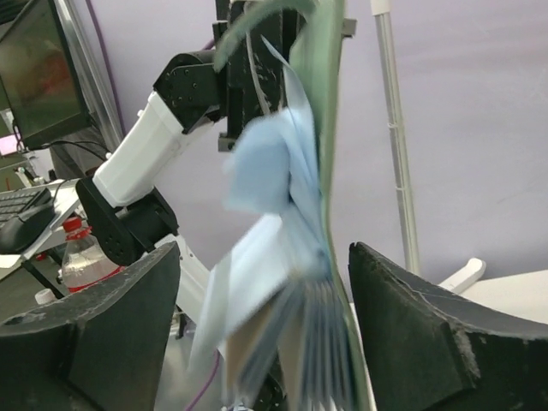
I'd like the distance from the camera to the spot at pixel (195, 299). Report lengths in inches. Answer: Approximately 18.8 inches.
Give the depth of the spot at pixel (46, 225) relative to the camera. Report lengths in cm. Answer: Approximately 55.5 centimetres.
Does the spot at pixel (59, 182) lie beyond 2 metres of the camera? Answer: No
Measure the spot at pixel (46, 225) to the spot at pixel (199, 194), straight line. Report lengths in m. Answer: It comes to 0.291 metres.
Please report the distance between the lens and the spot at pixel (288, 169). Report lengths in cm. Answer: Looks like 12.5 centimetres.
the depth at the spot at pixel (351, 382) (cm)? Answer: Roughly 12.8 centimetres from the viewpoint.
